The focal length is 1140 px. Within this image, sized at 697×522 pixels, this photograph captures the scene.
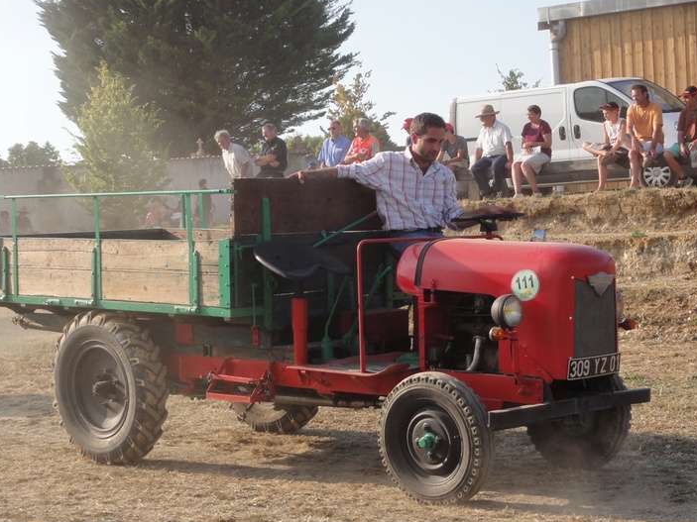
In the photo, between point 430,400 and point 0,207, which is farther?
point 0,207

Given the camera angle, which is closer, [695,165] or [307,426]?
[307,426]

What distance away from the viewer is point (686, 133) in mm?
14527

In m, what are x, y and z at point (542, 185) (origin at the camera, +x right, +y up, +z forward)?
(2.85, 1.11, 16.69)

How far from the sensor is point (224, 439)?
8.21 m

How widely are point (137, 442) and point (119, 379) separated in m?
0.45

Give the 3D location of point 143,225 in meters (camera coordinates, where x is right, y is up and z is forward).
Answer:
(-4.79, 0.83, 26.63)

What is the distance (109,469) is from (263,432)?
1.46 metres

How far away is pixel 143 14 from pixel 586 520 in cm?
3174

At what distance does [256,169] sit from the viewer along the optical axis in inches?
1022

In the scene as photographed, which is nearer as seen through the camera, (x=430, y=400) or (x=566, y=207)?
(x=430, y=400)

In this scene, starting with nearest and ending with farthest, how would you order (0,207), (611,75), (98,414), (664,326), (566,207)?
1. (98,414)
2. (664,326)
3. (566,207)
4. (611,75)
5. (0,207)

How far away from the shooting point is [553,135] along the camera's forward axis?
17.8 meters

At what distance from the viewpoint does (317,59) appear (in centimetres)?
3765

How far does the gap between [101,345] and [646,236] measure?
7.59m

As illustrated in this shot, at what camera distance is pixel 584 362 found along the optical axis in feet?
19.9

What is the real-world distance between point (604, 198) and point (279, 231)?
8.12m

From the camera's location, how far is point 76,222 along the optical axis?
108 feet

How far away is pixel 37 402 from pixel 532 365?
17.3 feet

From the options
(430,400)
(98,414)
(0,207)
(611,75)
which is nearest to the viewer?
(430,400)

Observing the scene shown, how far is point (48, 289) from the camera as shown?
7.88 meters

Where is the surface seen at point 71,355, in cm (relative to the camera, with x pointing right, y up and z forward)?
(-186, -63, 769)

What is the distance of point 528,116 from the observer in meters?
16.0
